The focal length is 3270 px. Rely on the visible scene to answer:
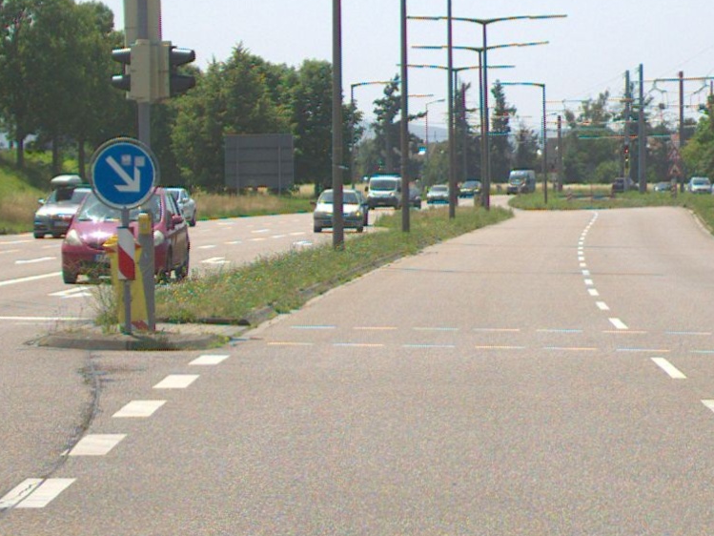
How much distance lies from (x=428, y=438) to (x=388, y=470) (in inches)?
79.4

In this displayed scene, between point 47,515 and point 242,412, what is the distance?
6741 millimetres

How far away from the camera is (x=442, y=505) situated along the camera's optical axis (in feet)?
51.4

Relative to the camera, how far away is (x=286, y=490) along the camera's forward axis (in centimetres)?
1641

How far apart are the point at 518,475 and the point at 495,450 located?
1.65 meters

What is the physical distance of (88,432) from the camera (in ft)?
66.8

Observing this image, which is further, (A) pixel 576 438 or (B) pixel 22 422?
(B) pixel 22 422

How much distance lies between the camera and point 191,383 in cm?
2489

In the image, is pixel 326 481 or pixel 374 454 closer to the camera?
pixel 326 481

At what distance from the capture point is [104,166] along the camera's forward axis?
31.1m

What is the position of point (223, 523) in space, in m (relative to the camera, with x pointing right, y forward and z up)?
(-0.60, 14.87, -1.15)

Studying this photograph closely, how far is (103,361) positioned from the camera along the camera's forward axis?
1088 inches

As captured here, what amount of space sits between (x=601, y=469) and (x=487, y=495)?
1581 mm

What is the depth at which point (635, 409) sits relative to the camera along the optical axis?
22010 millimetres

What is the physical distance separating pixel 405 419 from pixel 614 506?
5574 millimetres

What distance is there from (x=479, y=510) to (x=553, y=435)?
465 cm

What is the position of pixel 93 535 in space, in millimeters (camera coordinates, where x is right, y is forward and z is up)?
(-1151, 14384, -1162)

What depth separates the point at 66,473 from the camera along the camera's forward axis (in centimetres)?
1750

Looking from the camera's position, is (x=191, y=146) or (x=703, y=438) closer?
(x=703, y=438)

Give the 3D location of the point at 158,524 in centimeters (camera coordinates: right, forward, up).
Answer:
(-90, 1486, -115)

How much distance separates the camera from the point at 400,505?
1575 cm

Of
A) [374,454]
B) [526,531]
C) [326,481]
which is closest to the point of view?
[526,531]

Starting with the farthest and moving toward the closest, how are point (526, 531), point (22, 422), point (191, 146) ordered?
1. point (191, 146)
2. point (22, 422)
3. point (526, 531)
